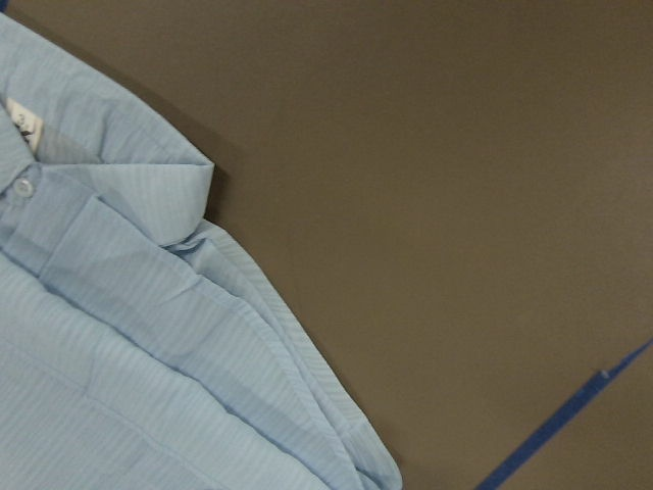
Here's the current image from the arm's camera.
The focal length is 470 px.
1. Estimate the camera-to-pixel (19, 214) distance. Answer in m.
0.287
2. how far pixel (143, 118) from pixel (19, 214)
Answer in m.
0.103
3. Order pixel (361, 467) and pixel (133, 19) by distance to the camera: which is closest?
pixel (133, 19)
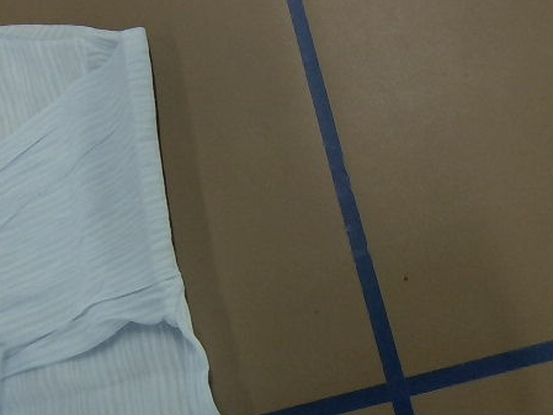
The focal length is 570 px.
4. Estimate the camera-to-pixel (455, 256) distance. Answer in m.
0.317
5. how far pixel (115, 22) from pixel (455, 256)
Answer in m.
0.277
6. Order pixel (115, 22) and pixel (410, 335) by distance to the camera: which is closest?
pixel (410, 335)
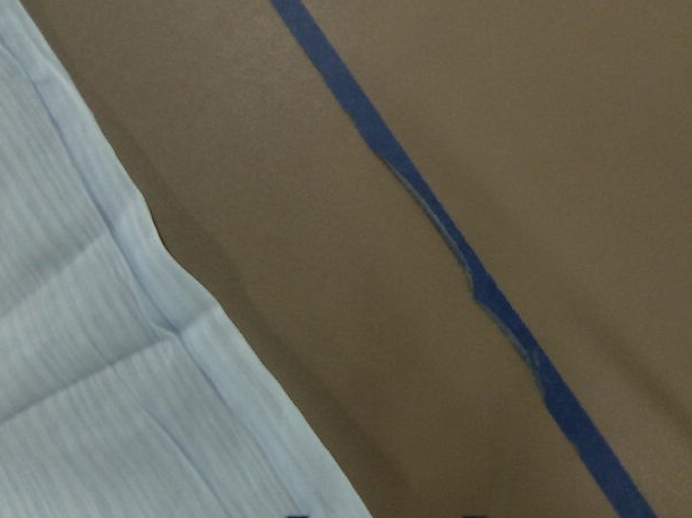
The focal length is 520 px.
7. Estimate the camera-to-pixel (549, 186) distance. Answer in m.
0.184
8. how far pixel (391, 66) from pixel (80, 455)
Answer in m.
0.174
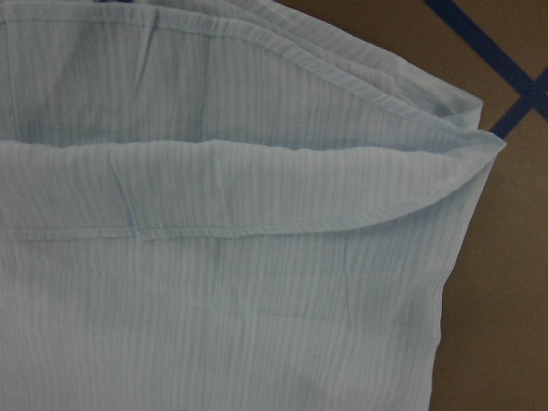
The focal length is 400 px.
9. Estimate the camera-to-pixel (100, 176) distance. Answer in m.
0.225
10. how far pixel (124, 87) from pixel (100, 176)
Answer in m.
0.052
